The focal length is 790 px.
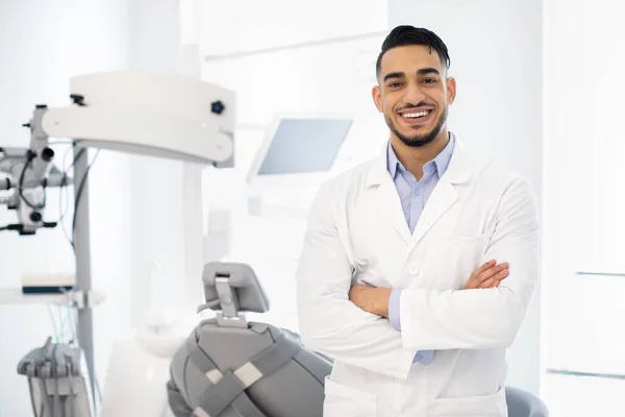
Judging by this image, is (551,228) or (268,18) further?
(268,18)

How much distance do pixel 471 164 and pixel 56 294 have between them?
4.18ft

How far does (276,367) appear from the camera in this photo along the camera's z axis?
2.04 m

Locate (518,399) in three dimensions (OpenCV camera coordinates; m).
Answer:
(0.55, 0.51, 2.10)

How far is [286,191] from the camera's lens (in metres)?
3.13

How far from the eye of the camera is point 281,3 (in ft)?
10.8

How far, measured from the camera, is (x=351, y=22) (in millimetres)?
3191

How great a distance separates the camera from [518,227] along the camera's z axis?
166cm

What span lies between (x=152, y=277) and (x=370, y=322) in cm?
123

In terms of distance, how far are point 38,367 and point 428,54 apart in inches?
53.0

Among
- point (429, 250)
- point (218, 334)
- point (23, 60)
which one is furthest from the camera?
point (23, 60)

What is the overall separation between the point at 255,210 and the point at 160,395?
796 mm

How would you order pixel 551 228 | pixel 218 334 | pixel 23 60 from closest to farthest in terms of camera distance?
1. pixel 218 334
2. pixel 551 228
3. pixel 23 60

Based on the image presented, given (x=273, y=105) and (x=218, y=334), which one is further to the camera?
(x=273, y=105)

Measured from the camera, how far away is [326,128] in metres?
2.67

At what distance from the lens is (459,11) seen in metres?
2.59

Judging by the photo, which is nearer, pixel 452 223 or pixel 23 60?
pixel 452 223

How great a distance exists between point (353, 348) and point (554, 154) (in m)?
1.20

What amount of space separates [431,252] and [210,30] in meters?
1.57

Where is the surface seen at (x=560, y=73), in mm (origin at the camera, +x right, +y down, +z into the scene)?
(793, -430, 2512)

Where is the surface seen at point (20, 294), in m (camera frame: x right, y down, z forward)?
(-0.84, 0.25, 2.27)

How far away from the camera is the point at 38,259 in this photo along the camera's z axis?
3117 millimetres

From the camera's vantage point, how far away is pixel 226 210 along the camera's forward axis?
254 cm
